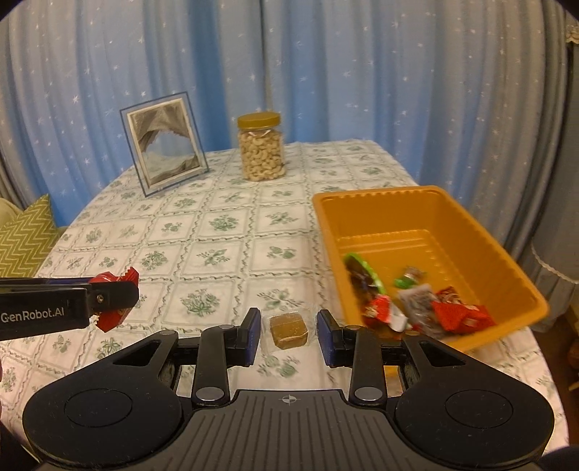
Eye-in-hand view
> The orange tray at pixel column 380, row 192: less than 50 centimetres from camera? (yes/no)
yes
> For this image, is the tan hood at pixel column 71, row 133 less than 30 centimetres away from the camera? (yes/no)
not found
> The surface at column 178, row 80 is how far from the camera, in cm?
68.6 centimetres
